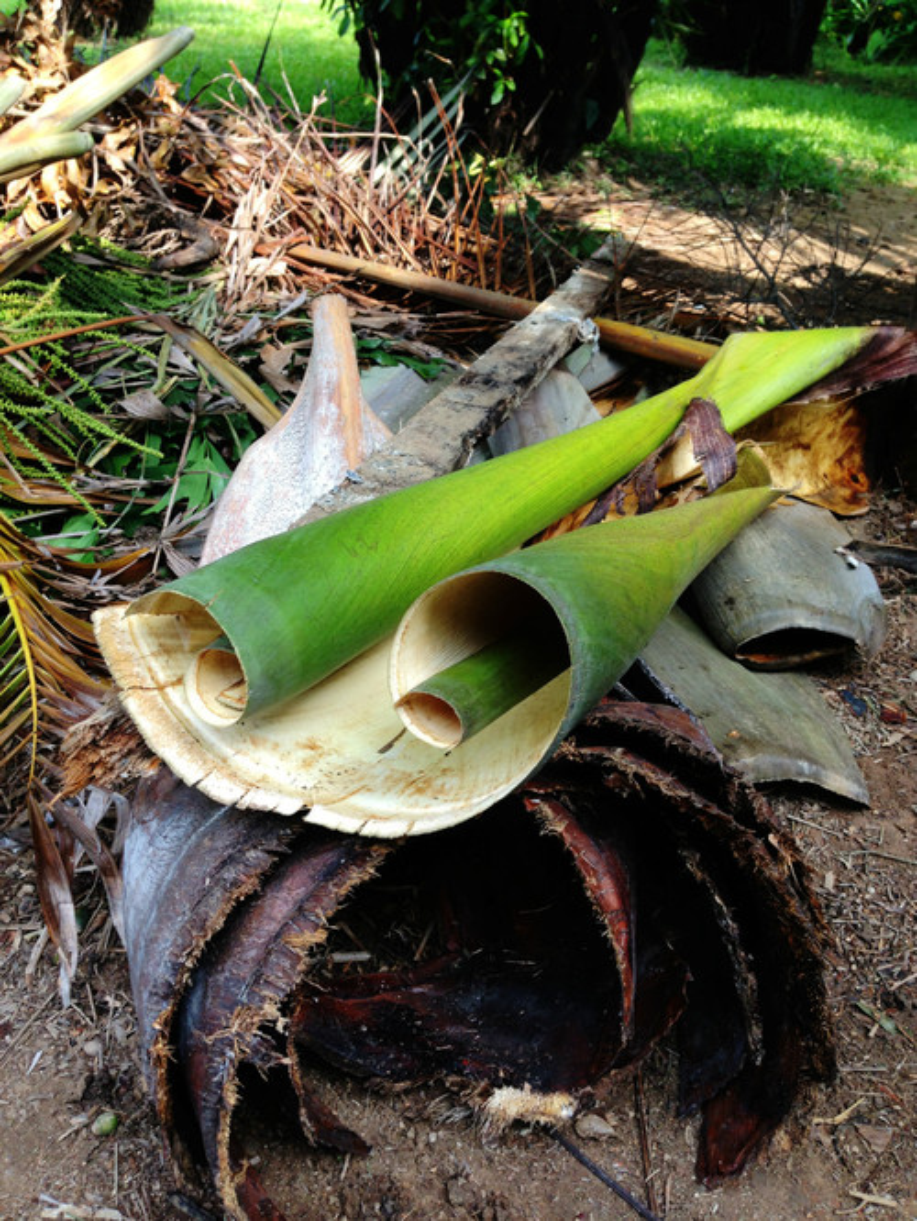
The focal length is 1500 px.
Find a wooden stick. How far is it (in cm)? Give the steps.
Position in the image: (510, 308)
Edge pixels: (290, 250), (708, 356)
Apparent span = √((708 - 290)² + (356 - 250)²) = 431 px
True span ≈ 46.4 cm
Distance from the camera = focal length · true span / apparent span = 1500 · 46.4 / 431 = 161.5 cm
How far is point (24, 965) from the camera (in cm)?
102.5
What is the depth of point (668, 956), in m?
0.923
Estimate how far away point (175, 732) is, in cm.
84.3
